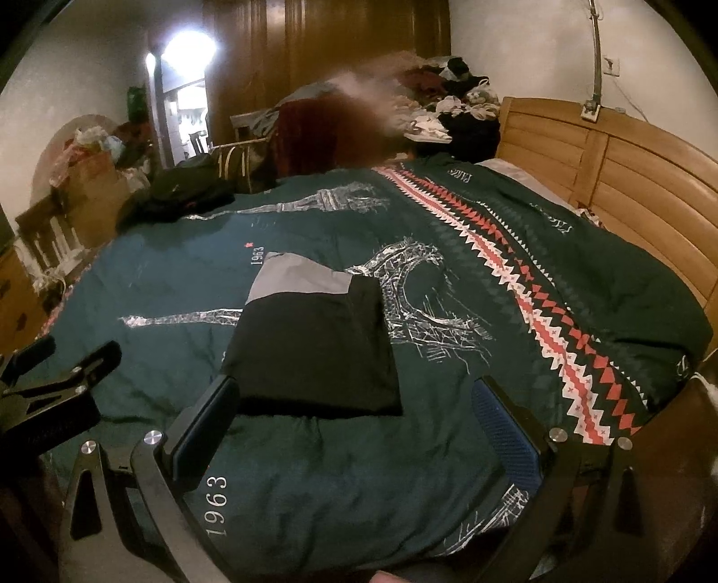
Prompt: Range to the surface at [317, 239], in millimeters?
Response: The surface at [317, 239] sits about 705 mm away.

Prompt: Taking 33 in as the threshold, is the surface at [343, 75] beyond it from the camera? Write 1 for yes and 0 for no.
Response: 1

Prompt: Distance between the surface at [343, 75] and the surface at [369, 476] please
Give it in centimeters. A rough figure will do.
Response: The distance is about 206 cm.

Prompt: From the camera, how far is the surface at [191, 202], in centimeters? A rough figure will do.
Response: The surface at [191, 202] sits about 89 cm away.

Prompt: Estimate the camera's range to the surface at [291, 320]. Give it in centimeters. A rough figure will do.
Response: It's roughly 43 cm from the lens.

